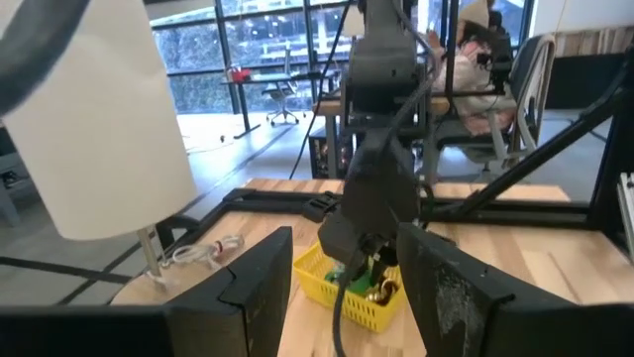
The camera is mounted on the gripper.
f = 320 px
left-right and up-down from the tool axis to the yellow bin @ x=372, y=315:
right 5.4 cm and down 22.9 cm
forward gap from fingertips along the gripper's pointing direction to the yellow bin:
21.1 cm
